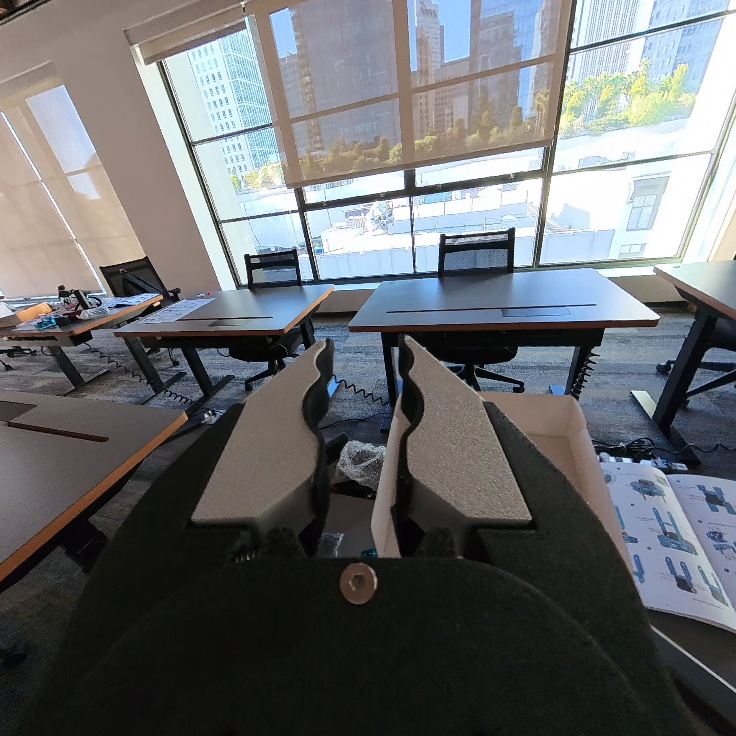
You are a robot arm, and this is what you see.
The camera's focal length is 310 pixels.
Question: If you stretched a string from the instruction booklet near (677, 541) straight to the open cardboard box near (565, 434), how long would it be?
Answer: ~23.4 cm

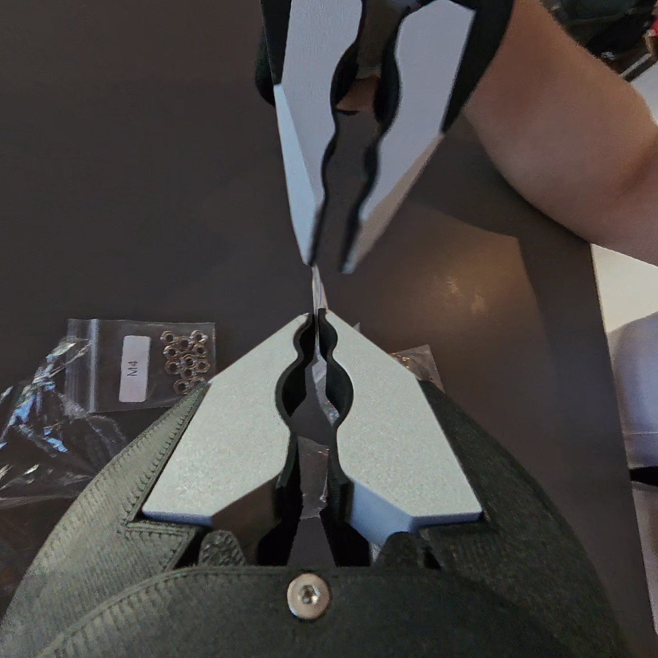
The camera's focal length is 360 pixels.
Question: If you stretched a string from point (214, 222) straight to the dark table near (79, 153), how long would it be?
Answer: ~6.8 cm

